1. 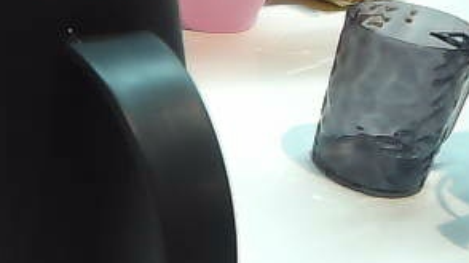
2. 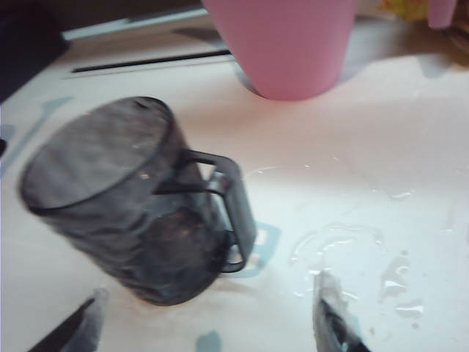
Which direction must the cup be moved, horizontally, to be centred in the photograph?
right

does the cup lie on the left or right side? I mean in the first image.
right

